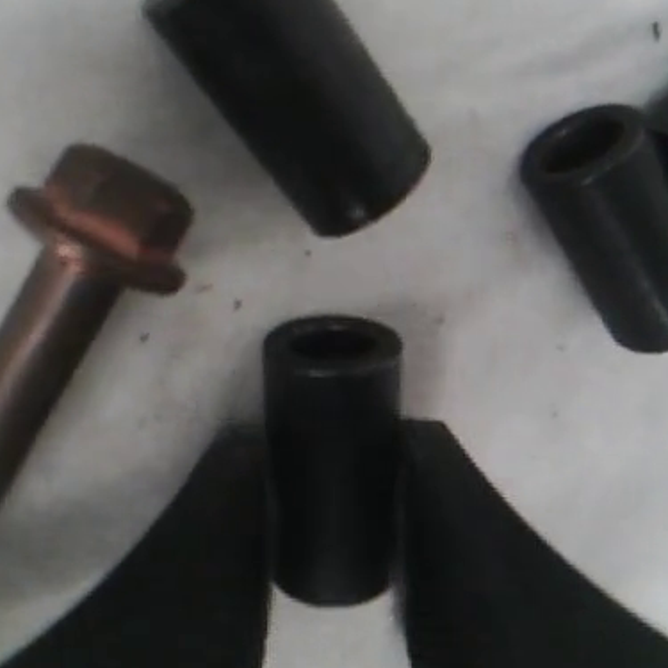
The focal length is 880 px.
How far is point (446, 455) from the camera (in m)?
0.102
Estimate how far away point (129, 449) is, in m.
0.115
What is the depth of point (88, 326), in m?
0.096
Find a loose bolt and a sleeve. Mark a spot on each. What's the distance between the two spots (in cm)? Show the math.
Loose bolt: pixel (16, 401), depth ≈ 9.5 cm
Sleeve: pixel (330, 387), depth ≈ 10.1 cm
Offset across the image ≈ 3.4 cm
Depth offset = 10.1 − 9.5 = 0.6 cm
Straight-line distance = √(offset across the image² + depth offset²) = √(3.4² + 0.6²) = 3.5 cm
